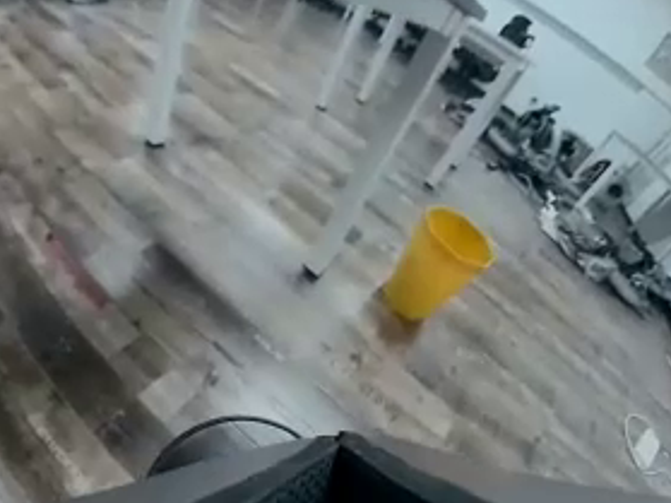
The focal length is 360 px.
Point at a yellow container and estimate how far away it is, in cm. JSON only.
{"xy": [436, 263], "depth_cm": 92.6}
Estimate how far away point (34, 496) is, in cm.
43.5
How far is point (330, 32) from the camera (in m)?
3.645
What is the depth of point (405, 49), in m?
4.309
